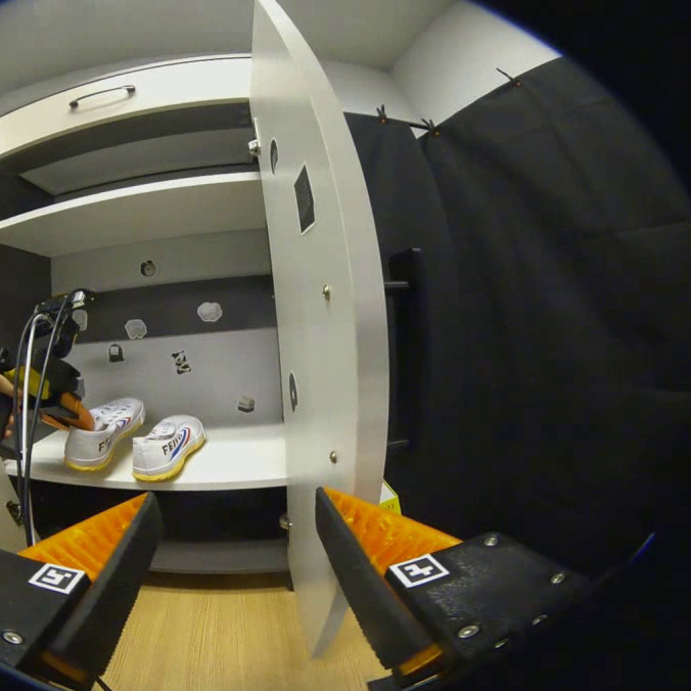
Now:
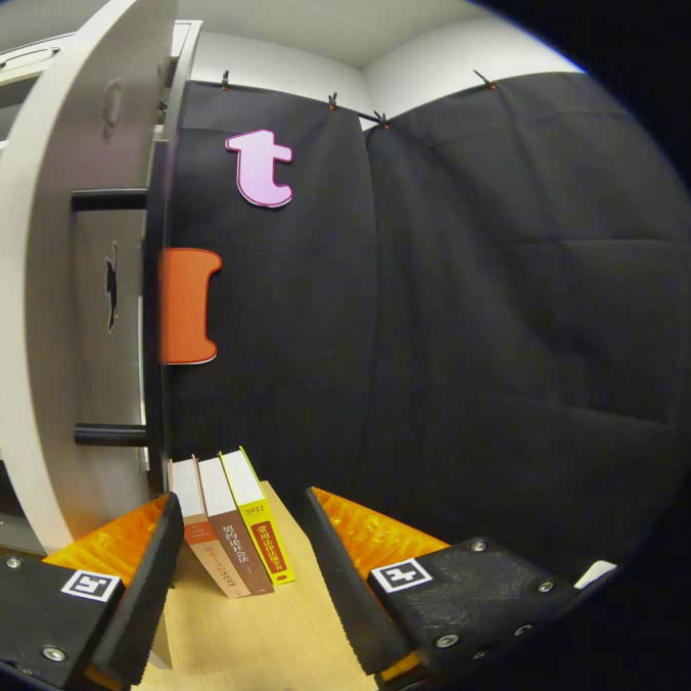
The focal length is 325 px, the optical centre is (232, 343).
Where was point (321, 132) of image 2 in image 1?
[381, 148]
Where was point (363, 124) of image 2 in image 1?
[415, 133]
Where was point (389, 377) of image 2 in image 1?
[483, 379]
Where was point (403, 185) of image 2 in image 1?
[467, 192]
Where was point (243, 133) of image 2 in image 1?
hidden
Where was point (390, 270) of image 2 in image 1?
[472, 277]
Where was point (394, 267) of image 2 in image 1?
[474, 274]
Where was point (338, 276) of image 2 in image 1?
[428, 289]
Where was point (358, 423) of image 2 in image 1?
[458, 426]
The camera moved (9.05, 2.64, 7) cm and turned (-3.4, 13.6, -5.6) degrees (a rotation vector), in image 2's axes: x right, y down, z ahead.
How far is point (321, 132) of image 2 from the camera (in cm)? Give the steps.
Same point in image 1: (381, 148)
Lens distortion: too large to triangulate
Depth ≈ 82.9 cm
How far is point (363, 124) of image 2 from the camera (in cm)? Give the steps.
Same point in image 1: (415, 133)
Lens distortion: too large to triangulate
Depth ≈ 89.1 cm
